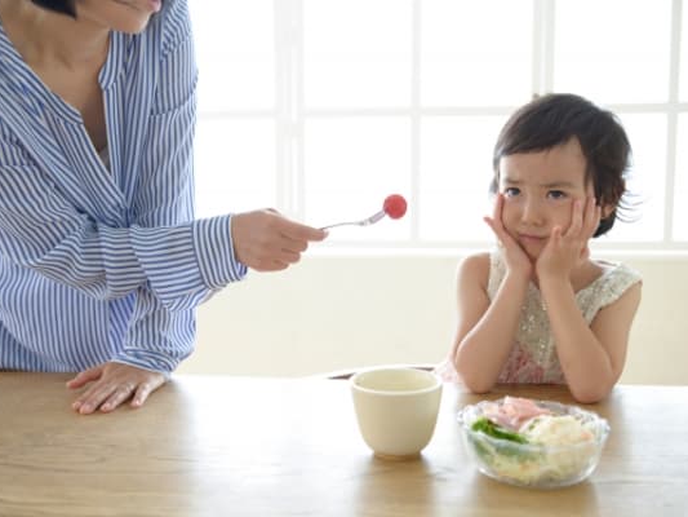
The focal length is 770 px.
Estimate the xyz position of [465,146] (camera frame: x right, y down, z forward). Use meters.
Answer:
(0.51, -0.47, 3.24)

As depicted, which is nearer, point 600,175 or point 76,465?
point 76,465

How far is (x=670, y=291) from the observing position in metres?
3.04

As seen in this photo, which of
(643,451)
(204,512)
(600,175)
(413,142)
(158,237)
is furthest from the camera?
(413,142)

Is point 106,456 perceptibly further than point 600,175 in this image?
No

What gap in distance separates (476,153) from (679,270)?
0.92 meters

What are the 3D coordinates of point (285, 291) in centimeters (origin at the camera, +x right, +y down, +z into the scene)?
(-24, 14, 320)

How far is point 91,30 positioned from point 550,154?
2.54ft

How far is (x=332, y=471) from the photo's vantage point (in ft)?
2.68

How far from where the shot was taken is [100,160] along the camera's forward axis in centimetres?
116

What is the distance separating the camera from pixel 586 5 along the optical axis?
3074 millimetres

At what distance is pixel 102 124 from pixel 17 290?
298 mm

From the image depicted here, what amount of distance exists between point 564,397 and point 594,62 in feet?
7.77

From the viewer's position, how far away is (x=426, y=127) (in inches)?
127

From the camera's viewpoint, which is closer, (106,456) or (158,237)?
(106,456)

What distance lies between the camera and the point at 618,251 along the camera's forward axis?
10.2 feet

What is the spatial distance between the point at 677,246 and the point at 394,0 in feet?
4.98

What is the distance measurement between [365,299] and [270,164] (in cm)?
72

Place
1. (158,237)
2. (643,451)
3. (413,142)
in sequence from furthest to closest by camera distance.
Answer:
(413,142), (158,237), (643,451)

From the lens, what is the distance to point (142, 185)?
121 cm

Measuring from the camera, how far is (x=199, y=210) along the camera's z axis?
11.3ft

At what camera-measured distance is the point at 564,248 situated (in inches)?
49.9

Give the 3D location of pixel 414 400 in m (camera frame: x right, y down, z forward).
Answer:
(0.08, 0.15, 0.82)
